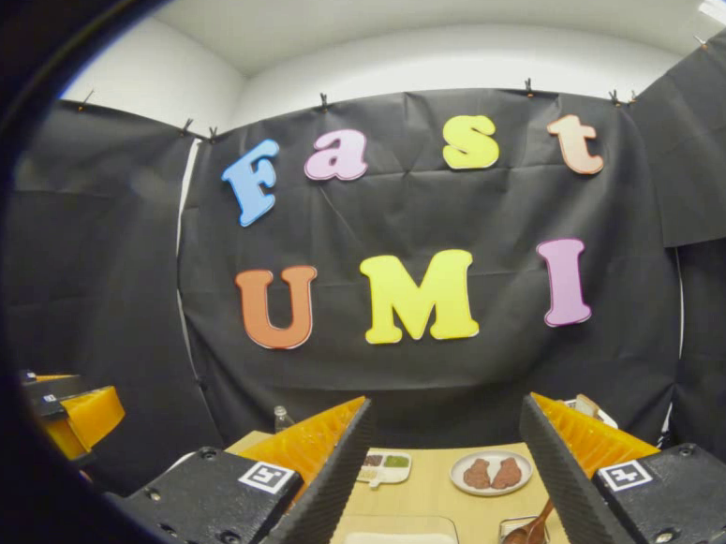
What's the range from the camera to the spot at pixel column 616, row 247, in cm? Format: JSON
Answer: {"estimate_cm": 76.6}
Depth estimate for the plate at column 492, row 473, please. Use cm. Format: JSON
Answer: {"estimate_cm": 53.3}
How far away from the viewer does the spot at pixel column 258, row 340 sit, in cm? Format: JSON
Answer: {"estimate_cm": 101.0}
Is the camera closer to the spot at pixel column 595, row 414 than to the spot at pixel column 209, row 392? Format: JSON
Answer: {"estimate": true}
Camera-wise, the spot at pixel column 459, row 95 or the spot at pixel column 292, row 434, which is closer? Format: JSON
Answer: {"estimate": "spot at pixel column 292, row 434"}
